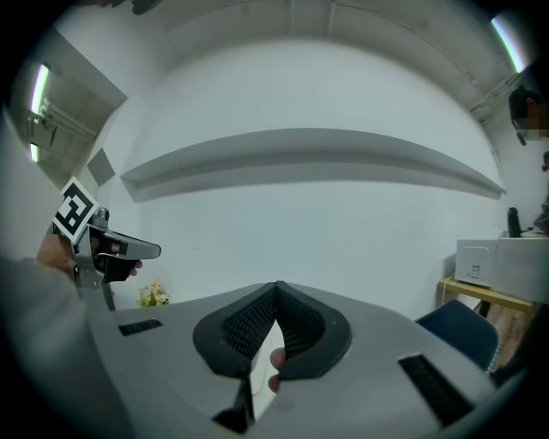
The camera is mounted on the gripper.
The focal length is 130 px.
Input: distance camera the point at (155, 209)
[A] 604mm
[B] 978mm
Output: [A] 604mm
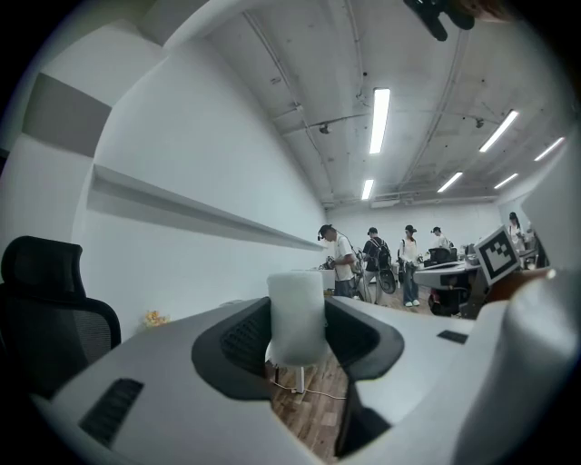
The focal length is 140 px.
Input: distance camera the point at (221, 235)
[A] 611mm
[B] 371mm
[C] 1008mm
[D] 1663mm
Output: [C] 1008mm
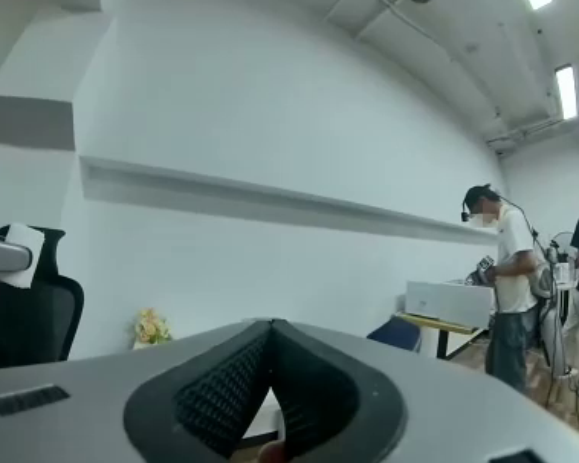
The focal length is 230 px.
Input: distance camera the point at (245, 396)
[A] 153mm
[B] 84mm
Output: [B] 84mm
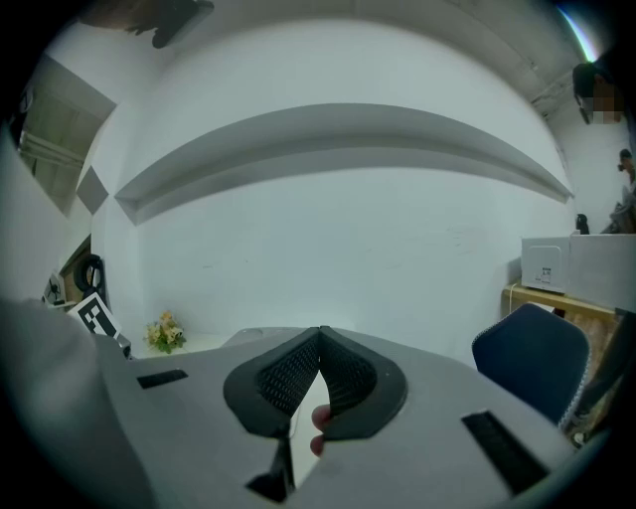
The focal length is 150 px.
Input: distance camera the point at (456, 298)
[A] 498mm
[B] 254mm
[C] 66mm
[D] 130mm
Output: [A] 498mm
